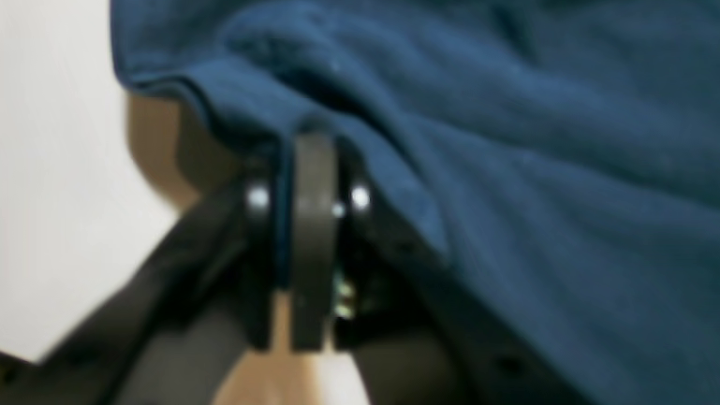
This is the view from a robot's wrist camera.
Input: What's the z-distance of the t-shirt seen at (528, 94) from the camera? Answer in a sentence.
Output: I'd estimate 158 millimeters.
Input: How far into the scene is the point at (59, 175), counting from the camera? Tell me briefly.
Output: Roughly 153 millimeters.
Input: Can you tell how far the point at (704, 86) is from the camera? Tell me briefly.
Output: 165 millimeters.
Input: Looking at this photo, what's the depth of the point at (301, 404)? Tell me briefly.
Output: Estimated at 153 millimeters.
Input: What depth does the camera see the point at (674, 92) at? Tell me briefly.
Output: Roughly 165 millimeters.
